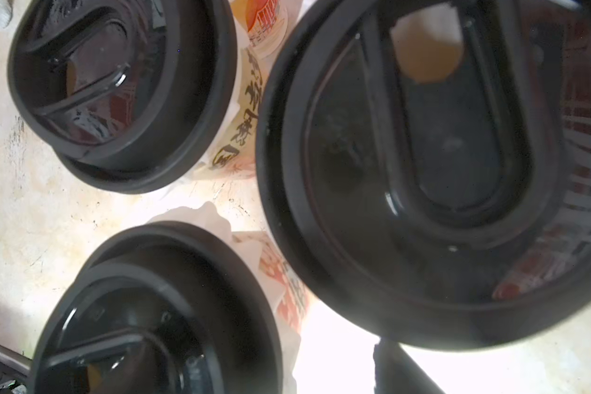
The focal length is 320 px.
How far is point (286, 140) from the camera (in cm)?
7.6
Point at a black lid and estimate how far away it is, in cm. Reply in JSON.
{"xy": [166, 288], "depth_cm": 9.0}
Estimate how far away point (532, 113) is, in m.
0.06
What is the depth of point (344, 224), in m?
0.07
